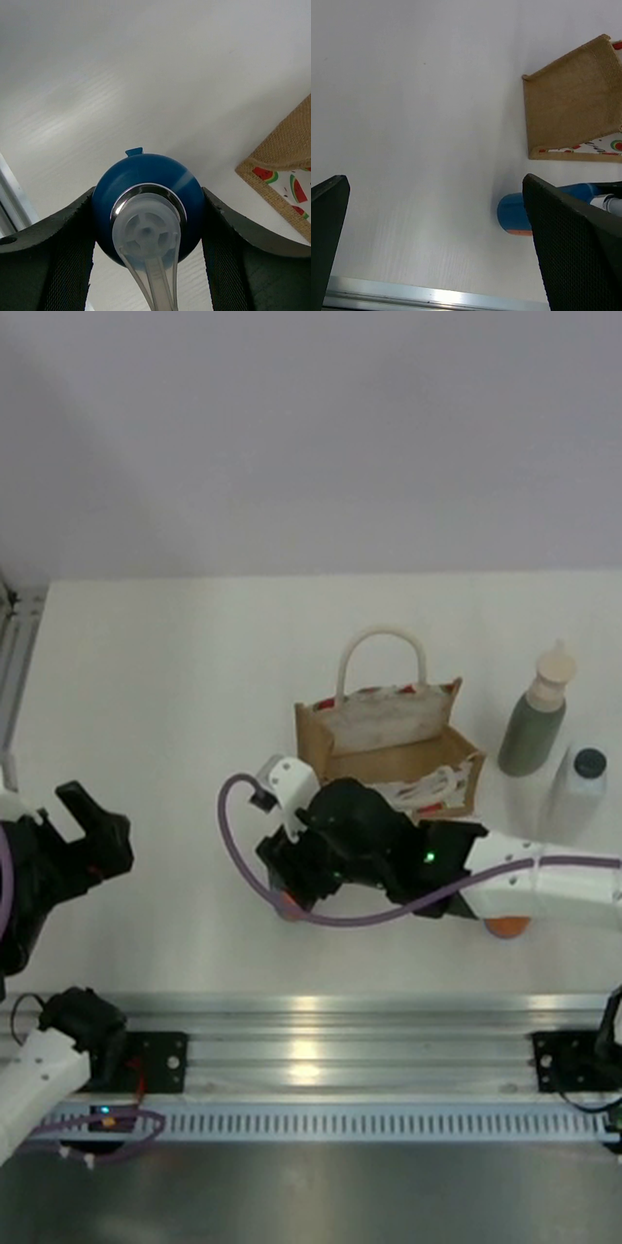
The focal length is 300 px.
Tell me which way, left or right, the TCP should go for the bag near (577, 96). Right.
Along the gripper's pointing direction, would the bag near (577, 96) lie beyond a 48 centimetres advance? No.
